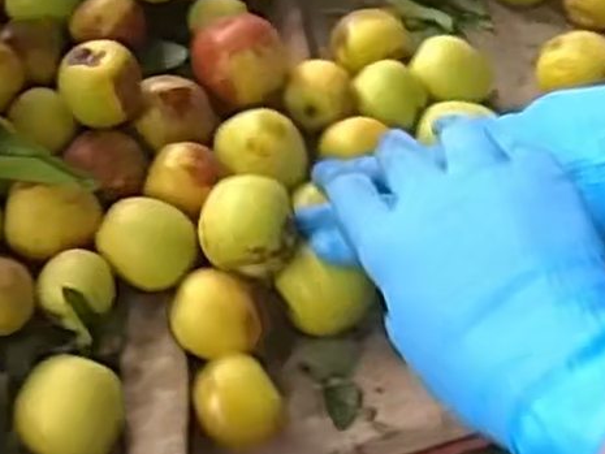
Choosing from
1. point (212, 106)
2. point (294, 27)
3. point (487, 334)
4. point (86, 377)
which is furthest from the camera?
point (294, 27)

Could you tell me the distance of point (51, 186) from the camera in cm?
39.8

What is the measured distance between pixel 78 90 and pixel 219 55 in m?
0.071

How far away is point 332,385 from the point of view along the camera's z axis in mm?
409

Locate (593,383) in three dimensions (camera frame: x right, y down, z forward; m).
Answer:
(0.080, 0.043, 0.294)

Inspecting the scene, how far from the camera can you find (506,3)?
0.574m

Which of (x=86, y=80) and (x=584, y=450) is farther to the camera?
(x=86, y=80)

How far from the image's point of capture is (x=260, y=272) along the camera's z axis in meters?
0.401

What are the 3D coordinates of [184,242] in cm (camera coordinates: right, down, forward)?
(-4.8, 0.6, 40.6)

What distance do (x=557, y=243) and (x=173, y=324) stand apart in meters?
0.149

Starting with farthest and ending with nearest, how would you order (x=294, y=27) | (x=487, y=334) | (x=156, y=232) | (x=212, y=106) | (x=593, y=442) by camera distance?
1. (x=294, y=27)
2. (x=212, y=106)
3. (x=156, y=232)
4. (x=487, y=334)
5. (x=593, y=442)

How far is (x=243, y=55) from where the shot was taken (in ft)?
1.479

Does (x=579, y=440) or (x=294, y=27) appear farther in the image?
(x=294, y=27)

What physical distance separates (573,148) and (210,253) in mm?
142

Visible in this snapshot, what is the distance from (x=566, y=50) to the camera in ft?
1.687

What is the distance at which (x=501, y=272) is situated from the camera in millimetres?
327

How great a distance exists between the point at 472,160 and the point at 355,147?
0.106 m

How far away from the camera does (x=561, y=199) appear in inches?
13.55

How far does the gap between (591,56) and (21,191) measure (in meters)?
0.283

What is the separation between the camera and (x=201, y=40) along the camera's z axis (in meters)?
0.461

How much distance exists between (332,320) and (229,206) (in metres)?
0.062

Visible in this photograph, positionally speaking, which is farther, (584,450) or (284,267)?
(284,267)

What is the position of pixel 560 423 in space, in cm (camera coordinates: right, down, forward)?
(7.1, 5.4, 29.4)
